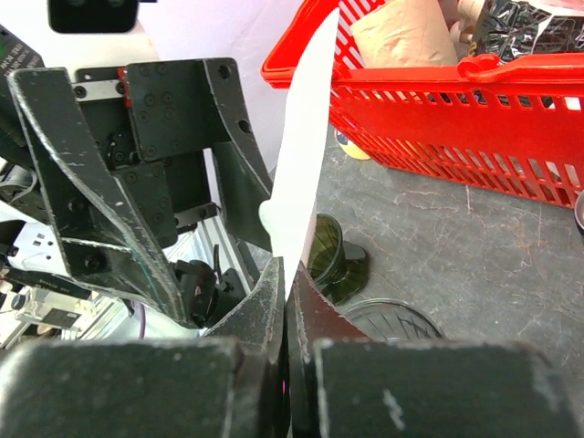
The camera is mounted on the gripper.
Question: Give the depth of the spot at pixel (508, 46) relative to the camera. I need it in inches. Roughly is fine.
Answer: 14

Question: I'm checking: the spot at pixel (215, 172) further than 20 in from the camera? Answer yes or no.
Answer: no

Question: Of the spot at pixel (552, 34) and the spot at pixel (327, 248), which lies nearer to the camera?
Answer: spot at pixel (552, 34)

Question: depth from camera for the spot at pixel (85, 310)
I need it in inches. Roughly is fine.
Answer: 40

Question: What's the distance from my viewpoint to the spot at pixel (550, 311)? I need it in inches. Roughly is fine.
Answer: 15

Question: What's the z-distance of the spot at pixel (257, 86) from the camera? I need it in inches. Roughly is fine.
Answer: 30

